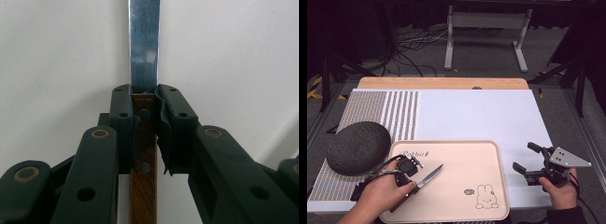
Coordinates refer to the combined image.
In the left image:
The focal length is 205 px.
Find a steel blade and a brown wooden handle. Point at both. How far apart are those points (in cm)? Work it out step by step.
Steel blade: at (144, 44), depth ~ 9.8 cm
Brown wooden handle: at (144, 185), depth ~ 10.2 cm
Difference across the image ~ 6.9 cm
Depth difference = 10.2 - 9.8 = 0.4 cm
Straight-line distance = sqrt(difference across the image**2 + depth difference**2) = sqrt(6.9**2 + 0.4**2) = 6.9 cm
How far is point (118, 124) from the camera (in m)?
0.076
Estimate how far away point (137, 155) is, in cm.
9.9
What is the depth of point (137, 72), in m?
0.100
